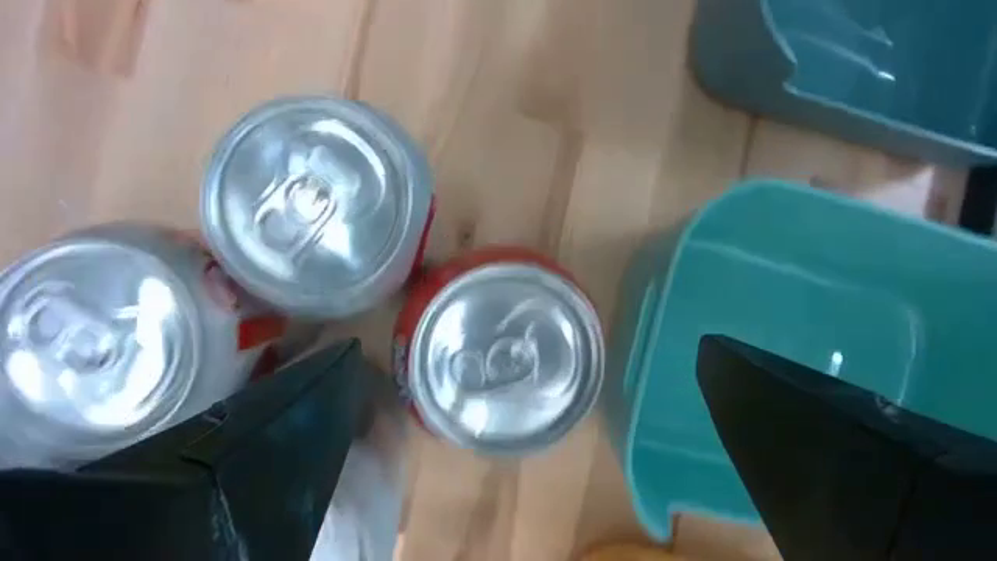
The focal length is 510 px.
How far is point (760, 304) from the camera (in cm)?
27.5
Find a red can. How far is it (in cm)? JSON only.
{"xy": [500, 348], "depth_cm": 13.9}
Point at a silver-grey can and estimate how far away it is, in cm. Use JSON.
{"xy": [317, 189], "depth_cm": 13.2}
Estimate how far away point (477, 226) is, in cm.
25.9
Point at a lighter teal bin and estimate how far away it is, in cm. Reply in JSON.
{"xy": [846, 285], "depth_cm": 27.7}
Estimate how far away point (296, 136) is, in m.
0.131
